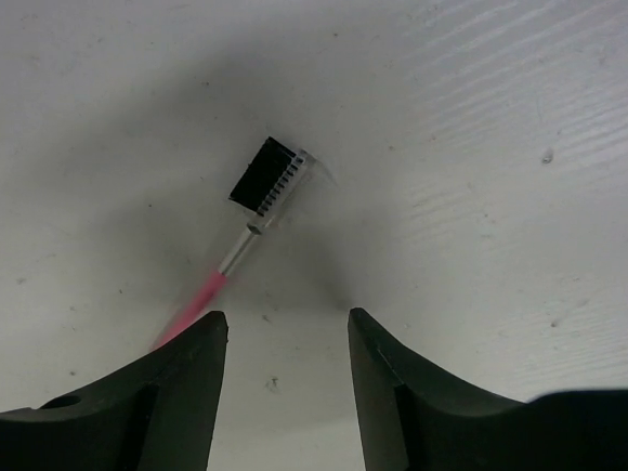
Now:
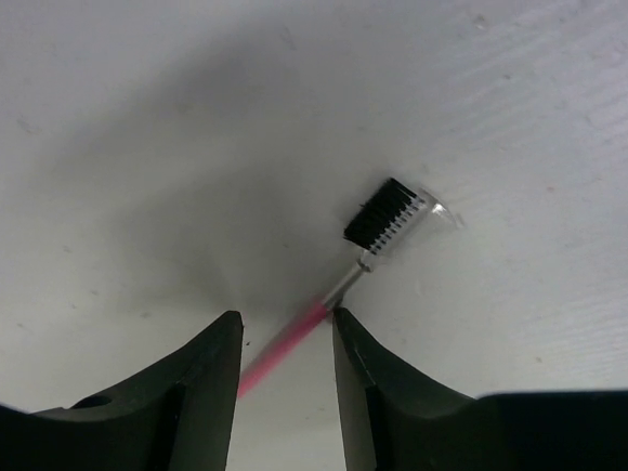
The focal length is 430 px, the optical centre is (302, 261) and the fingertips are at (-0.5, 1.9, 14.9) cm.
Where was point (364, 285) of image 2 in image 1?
[258, 248]
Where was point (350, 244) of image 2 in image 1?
[239, 206]
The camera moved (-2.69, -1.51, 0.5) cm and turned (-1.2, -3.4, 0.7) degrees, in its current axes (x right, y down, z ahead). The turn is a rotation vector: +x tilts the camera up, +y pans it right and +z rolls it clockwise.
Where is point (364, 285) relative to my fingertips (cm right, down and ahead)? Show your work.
Same point in image 1: (258, 248)
Lens distortion: small
Without the rotation = (258, 248) rotated by (1.2, 3.4, -0.7) degrees = (283, 239)
Disparity in x = 283 − 364 = -81 px
Pixels from centre = 283 − 302 = -19 px
Depth = (focal length × move right − pixels from centre × move ahead) / disparity = (430 × (-2.69) − (-19) × 0.5) / (-81) = (-1156.7 − (-9.5)) / (-81) = -1147.2 / (-81) = 14.2 cm
Right of the camera = (x − centre x) × depth / focal length = (364 − 302) × 14.2 / 430 = 2.0 cm
Down from the camera = (y − centre y) × depth / focal length = (285 − 261) × 14.2 / 430 = 0.8 cm
From the fingertips = (right, down, depth) − fingertips = (2.0, 0.8, 14.2) − (-0.5, 1.9, 14.9) = (2.5, -1.1, -0.7) cm
Between the fingers? maybe
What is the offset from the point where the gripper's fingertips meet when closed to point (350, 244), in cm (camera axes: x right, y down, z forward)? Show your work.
Same point in image 1: (239, 206)
Lens distortion: small
Without the rotation = (239, 206) rotated by (1.2, 3.4, -0.7) degrees = (264, 198)
Disparity in x = 264 − 350 = -86 px
Pixels from centre = 264 − 302 = -38 px
Depth = (focal length × move right − pixels from centre × move ahead) / disparity = (430 × (-2.69) − (-38) × 0.5) / (-86) = (-1156.7 − (-19)) / (-86) = -1137.7 / (-86) = 13.2 cm
Right of the camera = (x − centre x) × depth / focal length = (350 − 302) × 13.2 / 430 = 1.5 cm
Down from the camera = (y − centre y) × depth / focal length = (244 − 261) × 13.2 / 430 = -0.5 cm
From the fingertips = (right, down, depth) − fingertips = (1.5, -0.5, 13.2) − (-0.5, 1.9, 14.9) = (2.0, -2.4, -1.7) cm
Between the fingers? no
